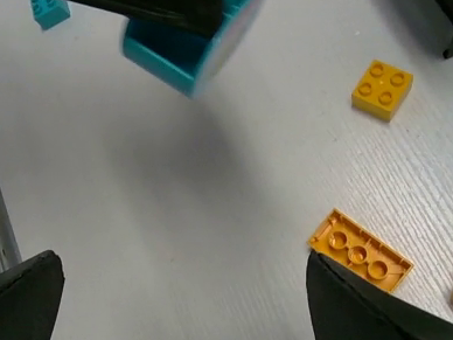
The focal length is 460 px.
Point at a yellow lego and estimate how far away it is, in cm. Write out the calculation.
Pixel: (383, 88)
Endpoints: (370, 113), (393, 67)
Apparent span = √((393 − 370)² + (113 − 67)²) = 51 px
Physical span ≈ 3.6 cm
Distance from the camera = focal length × physical span ÷ apparent span = 460 × 3.6 ÷ 51 = 32.5 cm
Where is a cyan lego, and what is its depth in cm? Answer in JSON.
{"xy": [183, 59], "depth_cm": 16.4}
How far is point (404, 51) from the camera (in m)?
0.348
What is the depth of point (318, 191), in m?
0.347
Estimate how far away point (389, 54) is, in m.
0.351
